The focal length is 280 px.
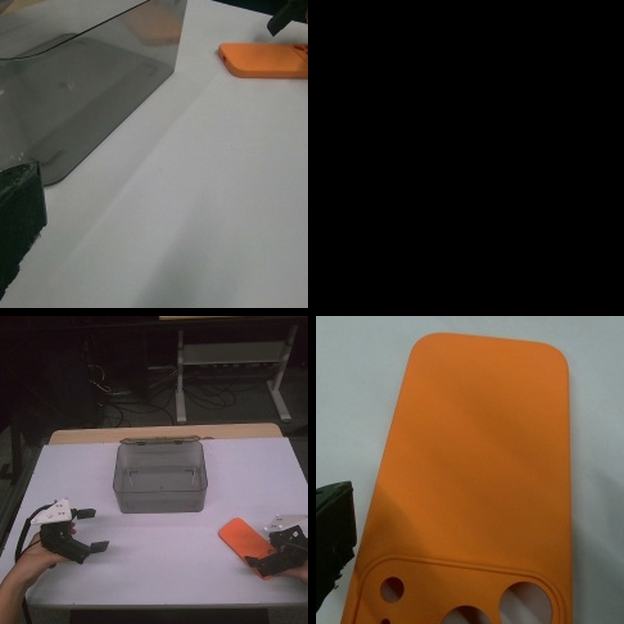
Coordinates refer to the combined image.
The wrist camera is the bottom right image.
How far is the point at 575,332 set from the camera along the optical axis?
149 mm

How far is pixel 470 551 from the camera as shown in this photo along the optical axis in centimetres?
9.5

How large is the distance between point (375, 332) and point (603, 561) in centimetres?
15.4

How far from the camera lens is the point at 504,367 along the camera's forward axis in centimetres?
12.5

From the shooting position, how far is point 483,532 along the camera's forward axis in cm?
9.8

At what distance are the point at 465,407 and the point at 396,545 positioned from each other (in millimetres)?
61

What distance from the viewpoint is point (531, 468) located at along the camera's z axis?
108 mm

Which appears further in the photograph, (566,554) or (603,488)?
(603,488)

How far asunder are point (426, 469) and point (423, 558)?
0.033m

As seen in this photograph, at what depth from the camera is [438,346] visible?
0.129 meters

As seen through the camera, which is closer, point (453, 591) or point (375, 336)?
point (453, 591)

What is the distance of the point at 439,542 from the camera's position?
96mm

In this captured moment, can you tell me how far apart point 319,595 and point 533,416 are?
9.6cm

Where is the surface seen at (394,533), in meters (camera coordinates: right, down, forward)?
(-0.026, 0.022, 0.097)

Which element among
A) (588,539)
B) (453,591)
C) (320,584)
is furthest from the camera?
(588,539)

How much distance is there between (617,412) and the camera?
0.431 ft

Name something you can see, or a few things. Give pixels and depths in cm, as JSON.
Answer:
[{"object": "case", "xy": [479, 445], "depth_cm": 11.1}]

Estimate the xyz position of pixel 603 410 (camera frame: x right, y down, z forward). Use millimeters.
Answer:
(63, -28, 132)
